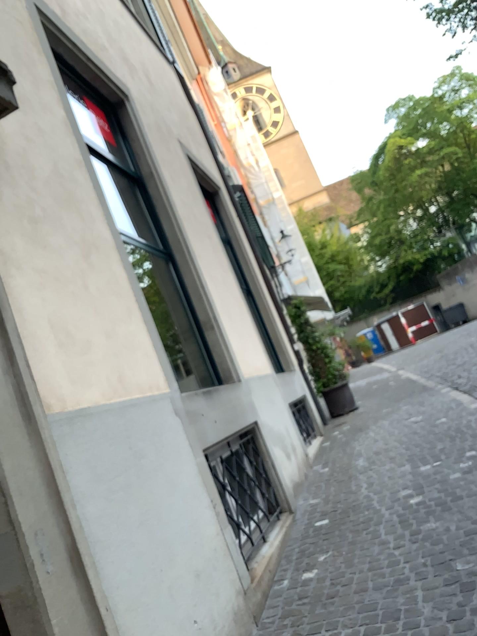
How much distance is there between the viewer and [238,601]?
301 cm

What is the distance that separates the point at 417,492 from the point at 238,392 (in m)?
1.61

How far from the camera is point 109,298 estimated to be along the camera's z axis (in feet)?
10.2

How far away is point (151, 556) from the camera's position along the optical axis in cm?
239

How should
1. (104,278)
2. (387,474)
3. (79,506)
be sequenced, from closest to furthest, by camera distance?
(79,506) < (104,278) < (387,474)

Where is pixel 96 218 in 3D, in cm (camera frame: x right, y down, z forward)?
(-89, -61, 338)

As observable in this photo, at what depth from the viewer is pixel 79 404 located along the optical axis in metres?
2.36

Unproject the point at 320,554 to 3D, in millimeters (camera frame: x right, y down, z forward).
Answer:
(549, 1610, 3646)

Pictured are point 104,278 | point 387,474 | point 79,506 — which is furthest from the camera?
point 387,474

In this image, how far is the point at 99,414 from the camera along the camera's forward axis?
2.47 metres

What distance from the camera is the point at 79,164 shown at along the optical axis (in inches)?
136

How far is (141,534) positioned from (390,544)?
5.74 feet

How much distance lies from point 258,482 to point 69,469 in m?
2.57

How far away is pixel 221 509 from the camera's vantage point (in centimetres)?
338

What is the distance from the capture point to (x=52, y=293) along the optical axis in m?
2.54

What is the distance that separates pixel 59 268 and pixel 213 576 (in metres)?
1.79

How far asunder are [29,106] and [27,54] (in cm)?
59

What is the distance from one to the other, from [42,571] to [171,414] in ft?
4.73

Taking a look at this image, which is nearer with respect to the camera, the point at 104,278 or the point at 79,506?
the point at 79,506

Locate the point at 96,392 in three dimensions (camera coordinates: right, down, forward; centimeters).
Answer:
(-67, 36, 254)

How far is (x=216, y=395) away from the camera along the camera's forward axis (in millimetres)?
4250
